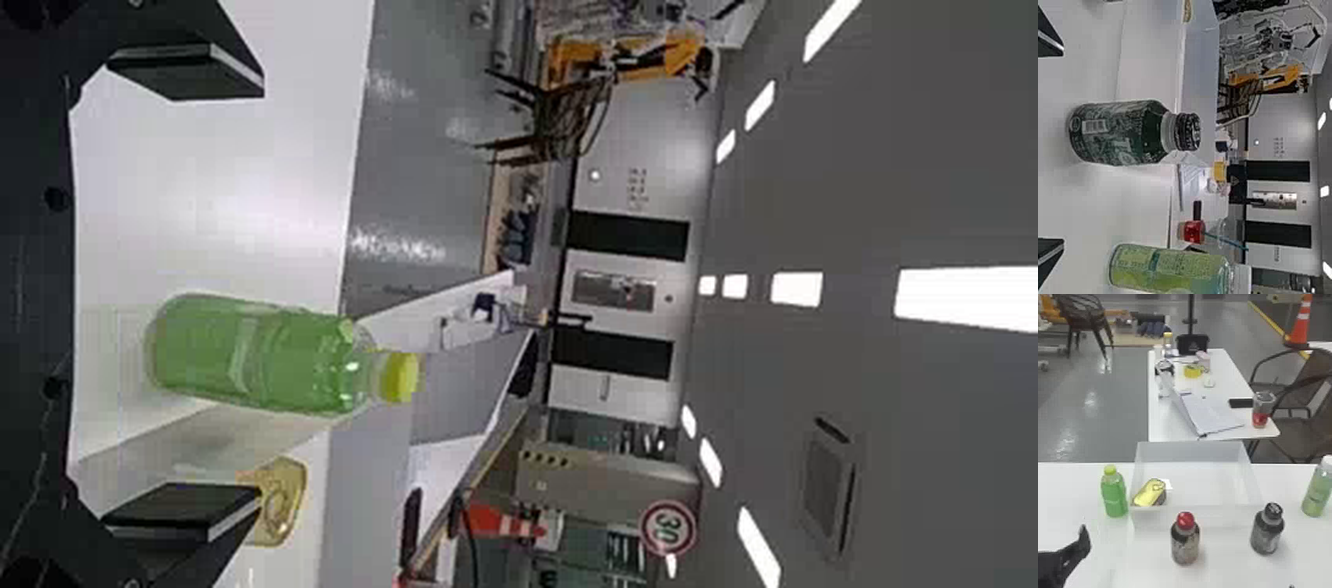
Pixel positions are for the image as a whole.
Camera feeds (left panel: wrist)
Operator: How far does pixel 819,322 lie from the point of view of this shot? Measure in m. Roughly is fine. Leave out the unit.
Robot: 4.0
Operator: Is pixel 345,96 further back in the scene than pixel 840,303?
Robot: no
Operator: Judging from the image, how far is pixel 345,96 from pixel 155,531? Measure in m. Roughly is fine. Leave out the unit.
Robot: 0.4
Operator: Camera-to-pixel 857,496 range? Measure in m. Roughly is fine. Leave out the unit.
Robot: 3.1
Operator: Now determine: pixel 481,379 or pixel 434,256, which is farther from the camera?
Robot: pixel 434,256
